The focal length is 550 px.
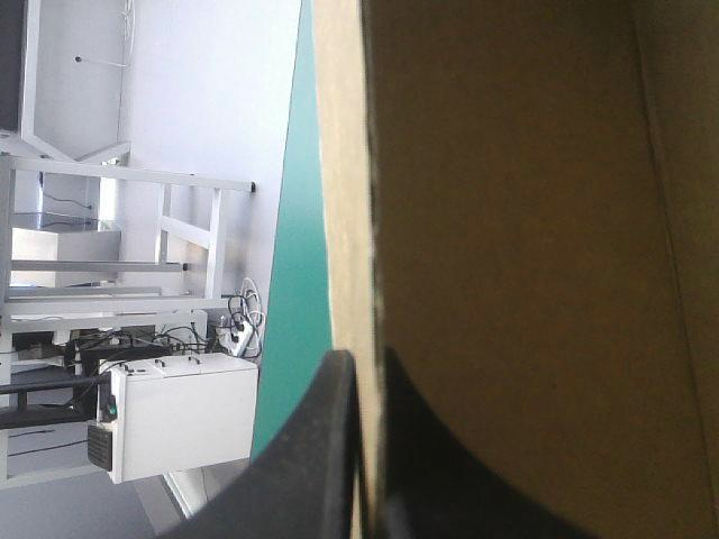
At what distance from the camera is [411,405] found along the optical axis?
0.297 ft

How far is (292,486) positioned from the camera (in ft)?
0.227

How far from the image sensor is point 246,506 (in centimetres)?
6.5

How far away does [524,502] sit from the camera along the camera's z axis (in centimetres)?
6.5

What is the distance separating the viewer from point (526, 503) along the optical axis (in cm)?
6.4

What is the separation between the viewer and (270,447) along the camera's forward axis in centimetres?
8.0

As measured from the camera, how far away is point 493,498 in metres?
0.065

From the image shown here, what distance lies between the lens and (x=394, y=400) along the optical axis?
9.1 cm

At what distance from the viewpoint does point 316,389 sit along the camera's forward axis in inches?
3.81
